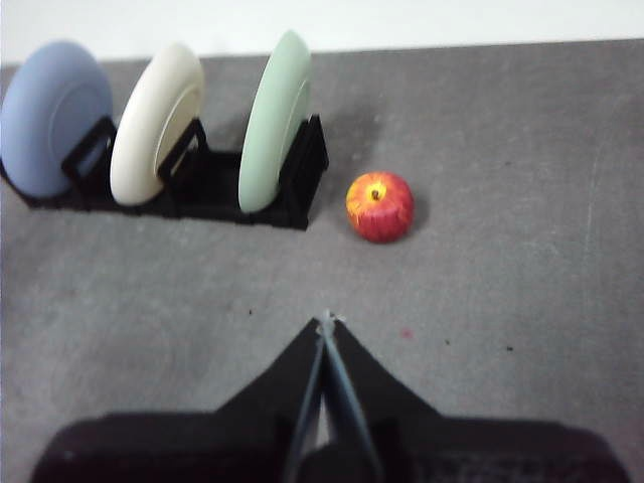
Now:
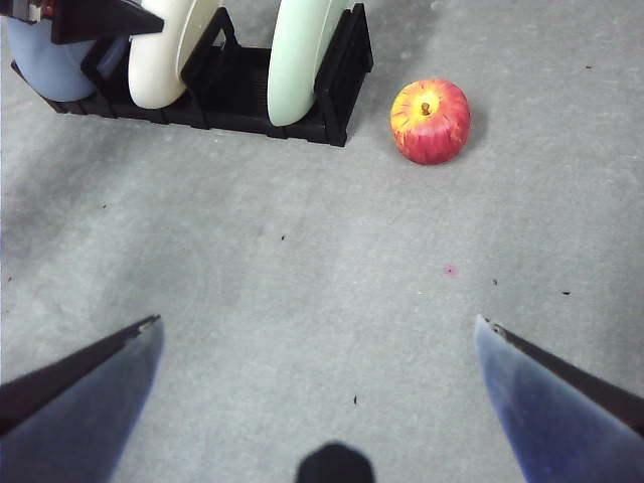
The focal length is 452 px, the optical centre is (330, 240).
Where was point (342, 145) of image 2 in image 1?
[304, 229]
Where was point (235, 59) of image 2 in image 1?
[206, 161]
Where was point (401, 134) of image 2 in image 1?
[356, 215]
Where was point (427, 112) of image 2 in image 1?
[377, 197]
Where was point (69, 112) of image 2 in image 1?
[43, 207]
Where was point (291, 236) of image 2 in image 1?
[258, 311]
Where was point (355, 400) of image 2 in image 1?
hidden
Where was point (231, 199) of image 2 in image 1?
[201, 280]
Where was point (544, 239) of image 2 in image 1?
[486, 303]
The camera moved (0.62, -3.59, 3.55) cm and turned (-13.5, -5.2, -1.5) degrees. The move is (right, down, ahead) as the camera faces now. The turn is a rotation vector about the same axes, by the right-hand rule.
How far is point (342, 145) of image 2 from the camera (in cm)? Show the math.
Match in image 1: (304, 229)
Lens distortion: small
Without the rotation = (304, 229) rotated by (13.5, 5.2, 1.5) degrees = (347, 120)
Disparity in y = 120 − 145 = -25 px
Pixels from centre = 120 − 240 = -120 px
Depth = (focal length × move down − pixels from centre × move ahead) / disparity = (452 × (-3.59) − (-120) × 3.55) / (-25) = (-1622.68 − (-426)) / (-25) = -1196.68 / (-25) = 47.9 cm
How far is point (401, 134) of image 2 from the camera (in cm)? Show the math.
Match in image 1: (356, 215)
Lens distortion: small
Without the rotation = (356, 215) rotated by (13.5, 5.2, 1.5) degrees = (402, 105)
Disparity in y = 105 − 134 = -29 px
Pixels from centre = 105 − 240 = -135 px
Depth = (focal length × move down − pixels from centre × move ahead) / disparity = (452 × (-3.59) − (-135) × 3.55) / (-29) = (-1622.68 − (-479.25)) / (-29) = -1143.43 / (-29) = 39.4 cm
